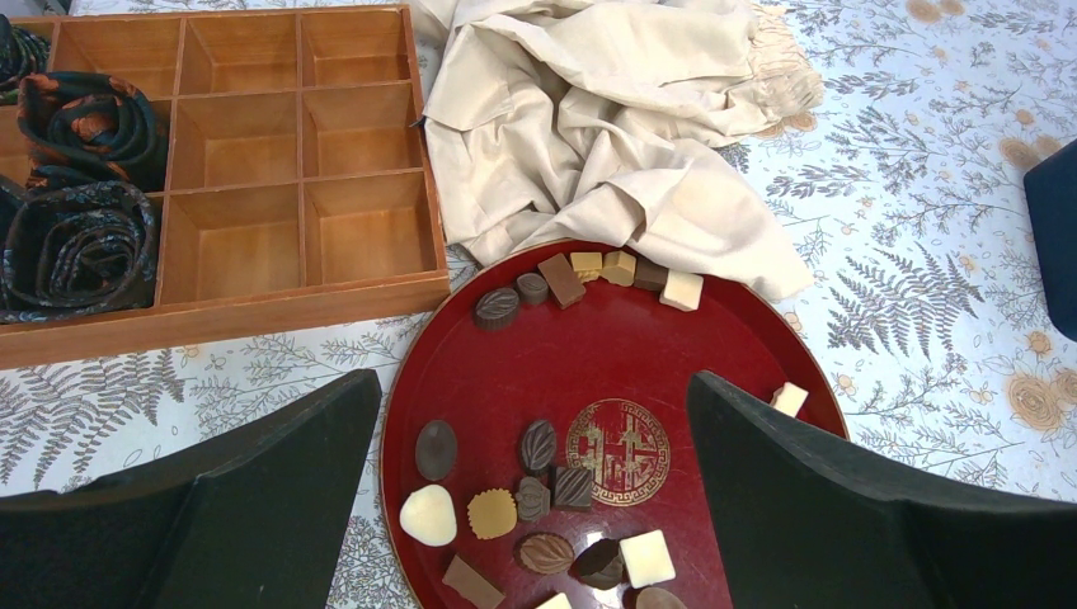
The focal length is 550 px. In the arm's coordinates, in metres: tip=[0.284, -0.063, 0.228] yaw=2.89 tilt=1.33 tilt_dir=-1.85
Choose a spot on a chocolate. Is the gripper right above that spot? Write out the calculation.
Chocolate: at (436, 444)
Where the gripper would land: (505, 487)
Gap right in the image ≈ -0.044 m
Gap up in the image ≈ 0.025 m
Image right, in the arm's axes = (cos(yaw), sin(yaw)) = (cos(2.89), sin(2.89)) = (-0.969, 0.249)
Image up, in the arm's axes = (-sin(yaw), cos(yaw)) = (-0.249, -0.969)
Move = gap right · image right + gap up · image up = -0.044 · (-0.969, 0.249) + 0.025 · (-0.249, -0.969) = (0.036, -0.035) m
Goal = tip + move = (0.284, -0.063) + (0.036, -0.035) = (0.320, -0.098) m
Distance to move = √(0.036² + (-0.035)²) = 0.050 m
Lined up (within 0.02 m)? 0.050 ≥ 0.02, so no
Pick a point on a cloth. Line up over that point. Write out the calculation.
Cloth: at (92, 127)
Where the gripper would land: (505, 487)
Gap right in the image ≈ -0.268 m
Gap up in the image ≈ 0.204 m
Image right, in the arm's axes = (cos(yaw), sin(yaw)) = (cos(2.89), sin(2.89)) = (-0.969, 0.249)
Image up, in the arm's axes = (-sin(yaw), cos(yaw)) = (-0.249, -0.969)
Move = gap right · image right + gap up · image up = -0.268 · (-0.969, 0.249) + 0.204 · (-0.249, -0.969) = (0.209, -0.264) m
Goal = tip + move = (0.284, -0.063) + (0.209, -0.264) = (0.493, -0.327) m
Distance to move = √(0.209² + (-0.264)²) = 0.337 m
Lined up before the move (within 0.02 m)? 0.337 ≥ 0.02, so no
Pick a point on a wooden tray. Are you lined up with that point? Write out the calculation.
Wooden tray: at (304, 244)
Where the gripper would land: (505, 487)
Gap right in the image ≈ -0.135 m
Gap up in the image ≈ 0.143 m
Image right, in the arm's axes = (cos(yaw), sin(yaw)) = (cos(2.89), sin(2.89)) = (-0.969, 0.249)
Image up, in the arm's axes = (-sin(yaw), cos(yaw)) = (-0.249, -0.969)
Move = gap right · image right + gap up · image up = -0.135 · (-0.969, 0.249) + 0.143 · (-0.249, -0.969) = (0.095, -0.172) m
Goal = tip + move = (0.284, -0.063) + (0.095, -0.172) = (0.379, -0.235) m
Distance to move = √(0.095² + (-0.172)²) = 0.196 m
Lined up (within 0.02 m)? 0.196 ≥ 0.02, so no
